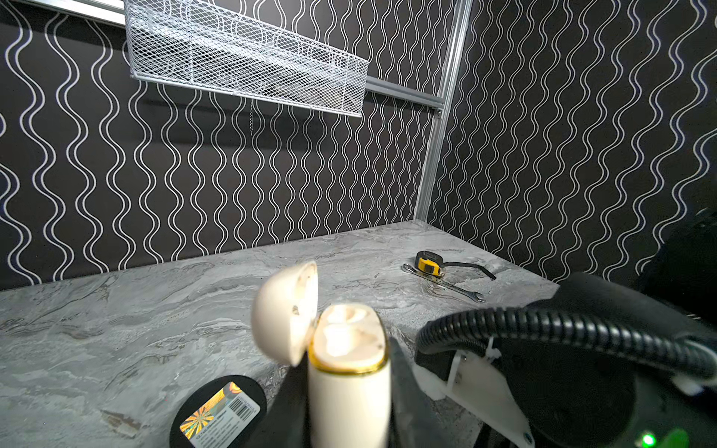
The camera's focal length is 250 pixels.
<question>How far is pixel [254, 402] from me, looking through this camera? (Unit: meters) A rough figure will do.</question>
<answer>0.26m</answer>
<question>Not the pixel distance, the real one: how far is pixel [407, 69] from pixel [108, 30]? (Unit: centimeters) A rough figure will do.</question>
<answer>70cm</answer>
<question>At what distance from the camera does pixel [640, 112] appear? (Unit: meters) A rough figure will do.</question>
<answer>0.53m</answer>
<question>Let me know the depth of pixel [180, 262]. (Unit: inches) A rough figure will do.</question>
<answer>20in</answer>
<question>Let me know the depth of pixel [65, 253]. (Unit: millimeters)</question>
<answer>430mm</answer>
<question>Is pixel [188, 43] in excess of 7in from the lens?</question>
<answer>yes</answer>
